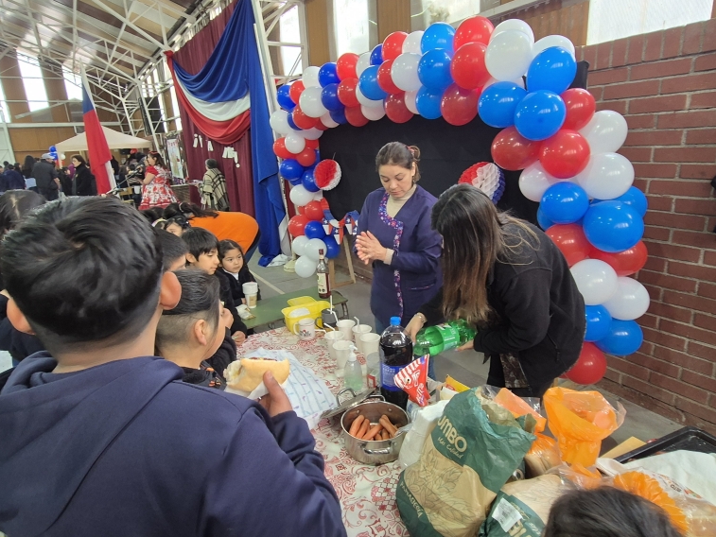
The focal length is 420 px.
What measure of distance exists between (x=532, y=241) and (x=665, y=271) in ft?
4.97

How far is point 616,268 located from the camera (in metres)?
2.20

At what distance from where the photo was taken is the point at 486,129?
2.88m

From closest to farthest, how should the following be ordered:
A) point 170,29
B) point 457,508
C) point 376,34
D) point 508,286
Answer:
point 457,508, point 508,286, point 376,34, point 170,29

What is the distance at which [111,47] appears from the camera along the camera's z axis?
12.9m

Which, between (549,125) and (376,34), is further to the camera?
(376,34)

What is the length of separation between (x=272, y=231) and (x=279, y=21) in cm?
295

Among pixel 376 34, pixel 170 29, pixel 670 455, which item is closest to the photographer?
pixel 670 455

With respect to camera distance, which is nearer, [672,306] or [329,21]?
[672,306]

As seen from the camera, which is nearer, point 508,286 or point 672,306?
point 508,286

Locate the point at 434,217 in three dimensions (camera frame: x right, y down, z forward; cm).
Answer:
(26, -17, 139)

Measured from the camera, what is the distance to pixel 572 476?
36.0 inches

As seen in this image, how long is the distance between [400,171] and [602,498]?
5.40 feet

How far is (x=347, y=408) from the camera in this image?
140 centimetres

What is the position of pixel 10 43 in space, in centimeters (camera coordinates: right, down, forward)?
(-1198, -779, 1461)

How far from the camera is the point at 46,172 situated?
34.3ft

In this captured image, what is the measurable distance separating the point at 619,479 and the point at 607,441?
1.65 m

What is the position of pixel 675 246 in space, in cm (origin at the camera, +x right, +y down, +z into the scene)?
(173, -12, 225)

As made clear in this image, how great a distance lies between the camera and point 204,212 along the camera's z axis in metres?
3.71

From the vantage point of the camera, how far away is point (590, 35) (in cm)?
252

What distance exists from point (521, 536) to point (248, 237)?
354 centimetres

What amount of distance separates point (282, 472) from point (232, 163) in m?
7.11

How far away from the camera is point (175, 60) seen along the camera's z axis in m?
8.11
